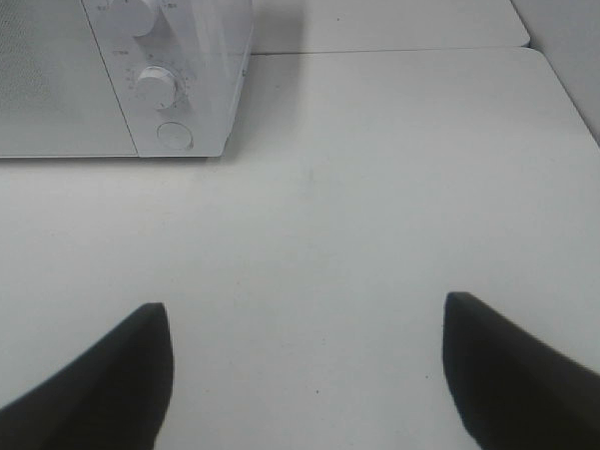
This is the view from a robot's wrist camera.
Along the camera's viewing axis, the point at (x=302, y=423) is 35.6 centimetres out.
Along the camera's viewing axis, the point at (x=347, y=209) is 49.3 centimetres out.
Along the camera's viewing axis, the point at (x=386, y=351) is 39.1 centimetres out.
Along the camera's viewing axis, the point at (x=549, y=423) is 7.5 centimetres out.
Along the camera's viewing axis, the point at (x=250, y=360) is 38.7 centimetres out.
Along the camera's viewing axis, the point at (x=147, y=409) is 11.4 centimetres out.
